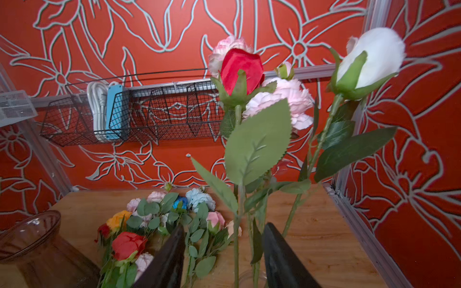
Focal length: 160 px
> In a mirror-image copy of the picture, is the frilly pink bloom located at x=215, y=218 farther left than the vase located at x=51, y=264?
yes
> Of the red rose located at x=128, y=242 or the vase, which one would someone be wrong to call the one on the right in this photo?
the vase
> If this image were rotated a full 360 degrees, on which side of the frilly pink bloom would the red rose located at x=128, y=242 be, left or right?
left
